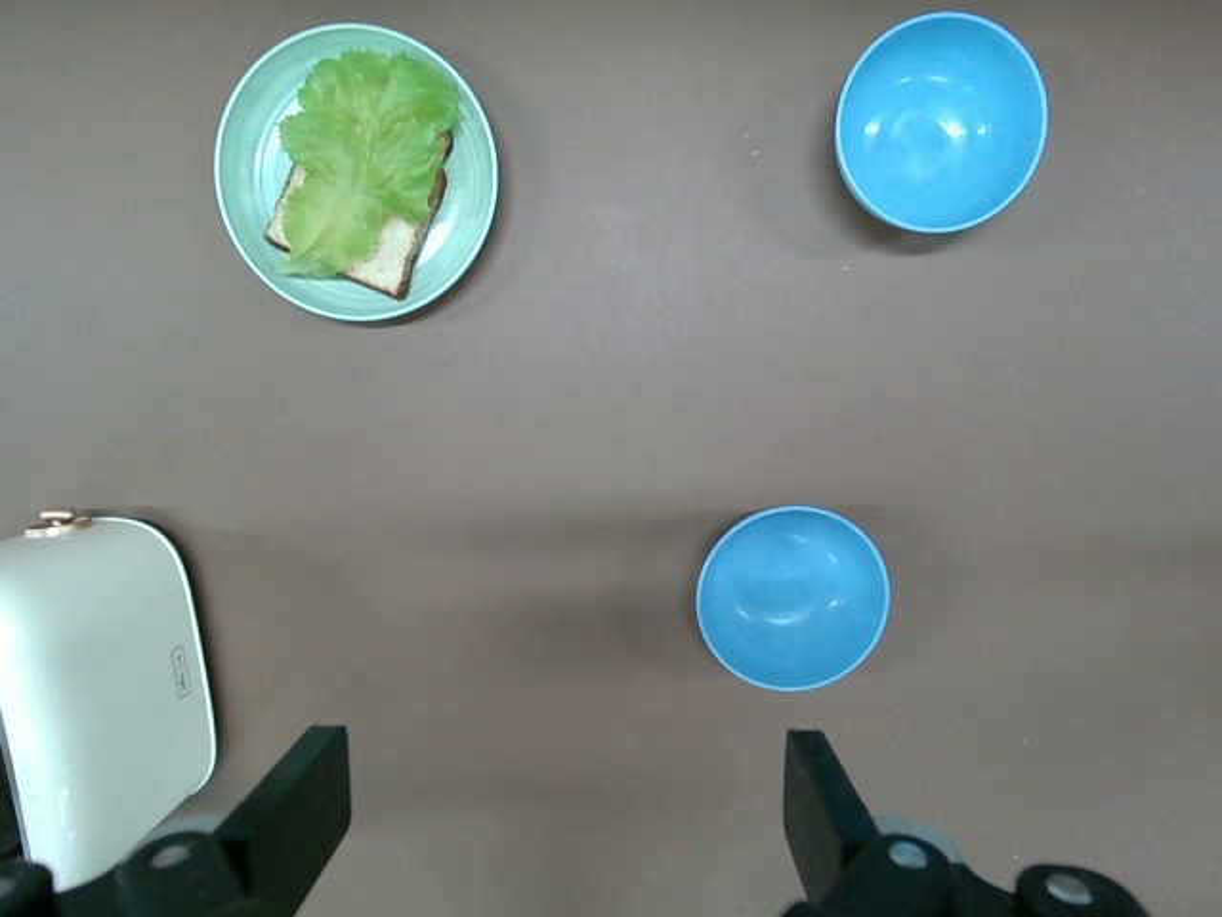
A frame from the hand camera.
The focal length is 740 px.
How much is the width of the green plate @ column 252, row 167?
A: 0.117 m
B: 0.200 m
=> B
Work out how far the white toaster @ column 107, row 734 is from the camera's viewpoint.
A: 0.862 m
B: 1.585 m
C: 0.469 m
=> C
